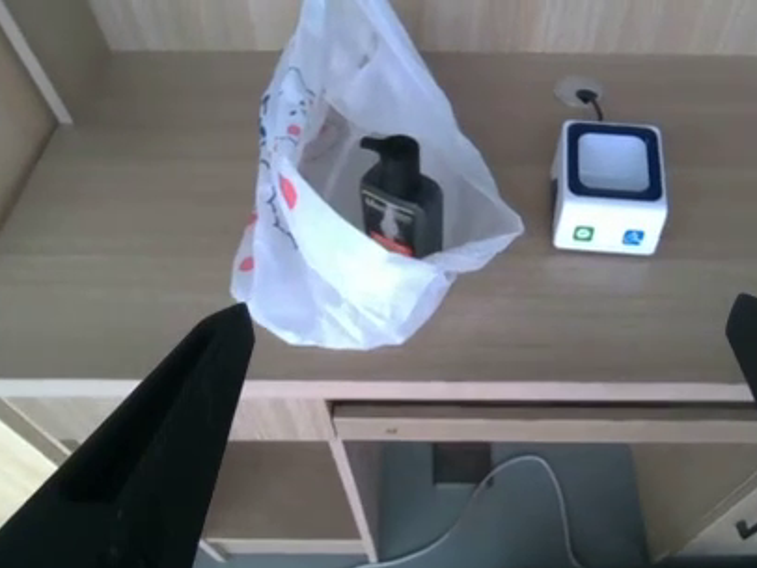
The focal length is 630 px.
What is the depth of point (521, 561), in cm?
113.1
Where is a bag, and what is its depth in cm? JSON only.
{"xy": [342, 295], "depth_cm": 47.3}
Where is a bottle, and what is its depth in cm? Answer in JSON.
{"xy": [399, 192], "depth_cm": 48.8}
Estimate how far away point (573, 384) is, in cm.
51.1
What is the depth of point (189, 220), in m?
0.617
